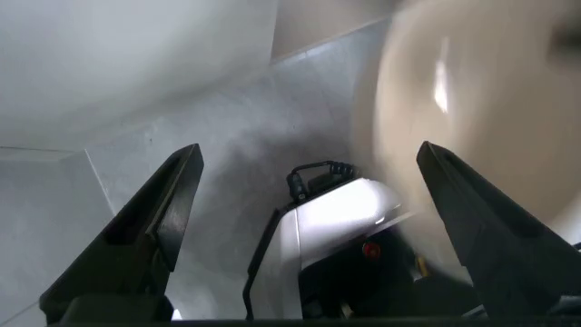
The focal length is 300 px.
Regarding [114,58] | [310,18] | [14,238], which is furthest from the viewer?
[310,18]

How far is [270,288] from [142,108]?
1.210 feet

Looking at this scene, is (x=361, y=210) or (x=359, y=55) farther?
(x=359, y=55)

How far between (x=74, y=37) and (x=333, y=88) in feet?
1.879

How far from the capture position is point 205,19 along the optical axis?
0.312 metres

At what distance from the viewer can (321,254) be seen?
494 millimetres

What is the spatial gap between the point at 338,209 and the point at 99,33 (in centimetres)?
38.7

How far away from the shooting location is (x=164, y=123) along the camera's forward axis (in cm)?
68.4

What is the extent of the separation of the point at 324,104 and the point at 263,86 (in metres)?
0.155

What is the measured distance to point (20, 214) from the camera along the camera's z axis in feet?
1.408

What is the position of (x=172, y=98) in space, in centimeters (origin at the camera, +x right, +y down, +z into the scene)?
(-20.3, -11.7, 50.7)

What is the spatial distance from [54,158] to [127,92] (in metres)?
0.269

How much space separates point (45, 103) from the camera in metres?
0.332

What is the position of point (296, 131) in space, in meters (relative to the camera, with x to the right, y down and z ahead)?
(0.016, -0.087, 0.725)

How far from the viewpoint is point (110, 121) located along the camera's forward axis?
19.01 inches

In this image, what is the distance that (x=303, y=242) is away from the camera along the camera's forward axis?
0.486m

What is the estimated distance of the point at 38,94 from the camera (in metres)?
0.309

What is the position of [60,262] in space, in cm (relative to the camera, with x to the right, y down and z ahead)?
(-36.8, 15.3, 46.8)

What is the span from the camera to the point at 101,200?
2.140 feet

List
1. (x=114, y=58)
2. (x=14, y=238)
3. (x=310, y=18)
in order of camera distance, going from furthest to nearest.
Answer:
1. (x=310, y=18)
2. (x=14, y=238)
3. (x=114, y=58)

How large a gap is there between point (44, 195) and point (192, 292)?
379 mm

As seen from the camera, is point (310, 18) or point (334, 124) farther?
point (334, 124)

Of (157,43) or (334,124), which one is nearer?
(157,43)
